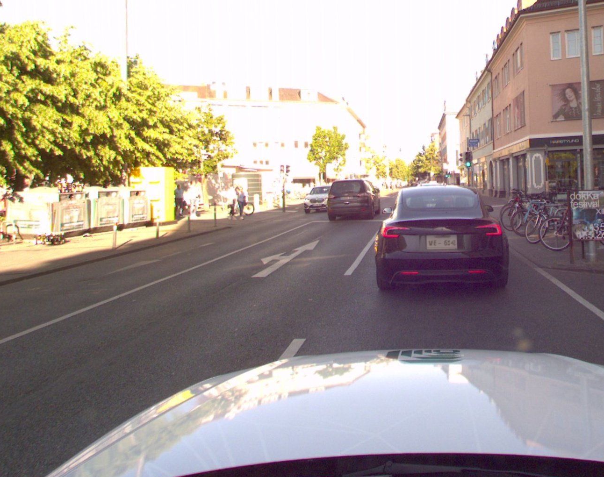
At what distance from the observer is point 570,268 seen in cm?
683

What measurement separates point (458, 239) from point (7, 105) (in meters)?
14.3

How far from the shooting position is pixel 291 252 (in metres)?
10.8

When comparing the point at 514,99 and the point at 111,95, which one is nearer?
the point at 111,95

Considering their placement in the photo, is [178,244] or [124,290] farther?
[178,244]

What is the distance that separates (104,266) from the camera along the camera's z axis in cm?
1146

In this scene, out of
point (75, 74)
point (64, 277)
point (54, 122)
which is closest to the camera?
point (64, 277)

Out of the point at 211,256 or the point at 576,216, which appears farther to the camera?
the point at 211,256

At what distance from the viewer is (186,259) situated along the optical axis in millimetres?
11361

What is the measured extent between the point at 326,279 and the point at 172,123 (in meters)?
17.4

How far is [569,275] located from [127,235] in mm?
14868

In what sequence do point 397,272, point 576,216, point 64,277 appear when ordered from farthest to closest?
1. point 64,277
2. point 576,216
3. point 397,272

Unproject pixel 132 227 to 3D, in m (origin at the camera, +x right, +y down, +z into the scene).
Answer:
(-6.14, -0.56, 19.65)

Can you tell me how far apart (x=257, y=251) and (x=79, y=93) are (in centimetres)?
1028

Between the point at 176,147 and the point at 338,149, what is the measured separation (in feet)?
104

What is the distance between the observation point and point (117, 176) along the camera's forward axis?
2064 cm

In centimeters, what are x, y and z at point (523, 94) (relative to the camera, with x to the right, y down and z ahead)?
(1334, -852, 2453)

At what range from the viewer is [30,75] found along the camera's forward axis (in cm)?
1610

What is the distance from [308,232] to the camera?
14892 mm

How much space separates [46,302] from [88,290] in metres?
0.71

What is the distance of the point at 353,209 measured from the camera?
58.5ft

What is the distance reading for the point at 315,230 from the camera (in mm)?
15581

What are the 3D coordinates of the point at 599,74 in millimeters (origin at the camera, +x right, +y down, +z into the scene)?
(16198, -8726, 21018)
